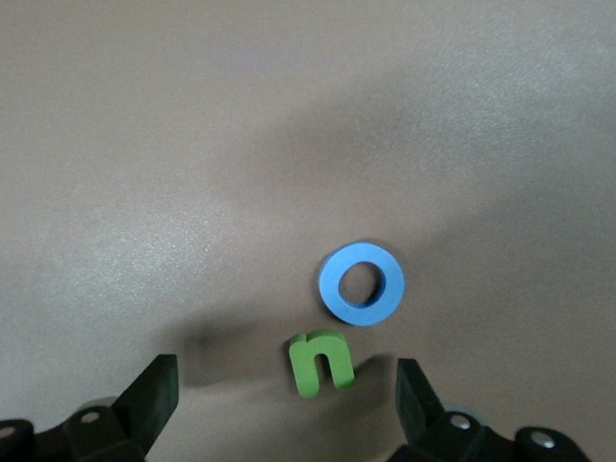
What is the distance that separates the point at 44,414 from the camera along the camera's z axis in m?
0.157

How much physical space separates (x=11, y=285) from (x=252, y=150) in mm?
114

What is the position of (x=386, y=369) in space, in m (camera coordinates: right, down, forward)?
(0.032, 0.056, 0.156)

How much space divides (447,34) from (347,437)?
16.9 centimetres

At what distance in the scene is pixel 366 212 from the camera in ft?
0.490

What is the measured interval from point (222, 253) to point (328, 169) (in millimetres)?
54

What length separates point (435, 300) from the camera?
153mm

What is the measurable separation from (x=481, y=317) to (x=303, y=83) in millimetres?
119

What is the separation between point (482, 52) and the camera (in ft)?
0.472

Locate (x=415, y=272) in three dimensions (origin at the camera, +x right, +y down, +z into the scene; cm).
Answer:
(4.2, 1.5, 15.2)

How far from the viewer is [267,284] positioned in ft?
0.499

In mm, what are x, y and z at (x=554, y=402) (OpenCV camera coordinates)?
(104, 71, 157)

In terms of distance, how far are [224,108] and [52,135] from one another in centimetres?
6.9

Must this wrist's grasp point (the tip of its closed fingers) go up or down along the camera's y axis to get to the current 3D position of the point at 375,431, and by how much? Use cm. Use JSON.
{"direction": "down", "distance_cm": 2.2}

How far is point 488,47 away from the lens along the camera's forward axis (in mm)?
144

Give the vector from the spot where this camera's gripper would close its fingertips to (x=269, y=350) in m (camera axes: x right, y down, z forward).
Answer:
(-0.007, -0.014, -0.009)

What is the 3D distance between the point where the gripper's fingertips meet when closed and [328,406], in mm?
22

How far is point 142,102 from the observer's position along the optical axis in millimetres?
145

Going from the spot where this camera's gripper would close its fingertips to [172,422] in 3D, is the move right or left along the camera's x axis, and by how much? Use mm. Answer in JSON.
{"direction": "left", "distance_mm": 49}

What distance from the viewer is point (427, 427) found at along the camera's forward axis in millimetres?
112

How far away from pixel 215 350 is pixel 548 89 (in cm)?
17.0

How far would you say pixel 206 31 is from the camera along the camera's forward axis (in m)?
0.143
